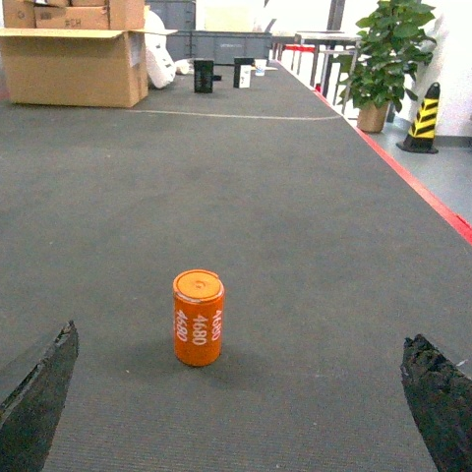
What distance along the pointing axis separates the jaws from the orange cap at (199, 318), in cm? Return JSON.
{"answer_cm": 18.1}

